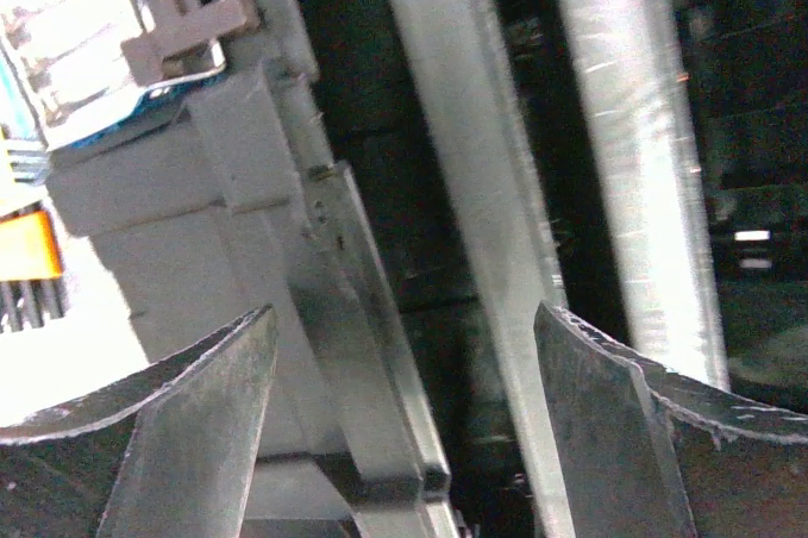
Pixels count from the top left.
(1) Am I, at my fingertips, closer than 1 in to the toolbox seen at (375, 358)? (yes/no)
Solution: Yes.
